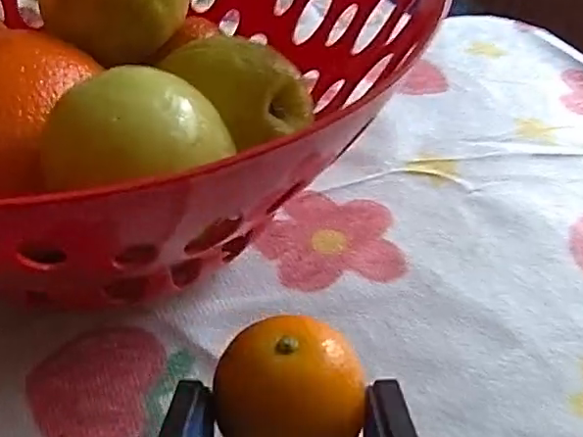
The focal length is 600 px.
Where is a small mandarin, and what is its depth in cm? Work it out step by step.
Pixel: (291, 394)
Endpoints: (214, 396), (365, 396)
Size in the image = 365 - 214 = 151 px
Actual size ≈ 2.9 cm
Distance = focal length · actual size / size in the image = 600 · 2.9 / 151 = 11.5 cm
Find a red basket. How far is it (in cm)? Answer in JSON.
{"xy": [142, 232], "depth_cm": 11.9}
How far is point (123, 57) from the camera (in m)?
0.199
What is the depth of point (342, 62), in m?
0.218
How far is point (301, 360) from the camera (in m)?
0.111
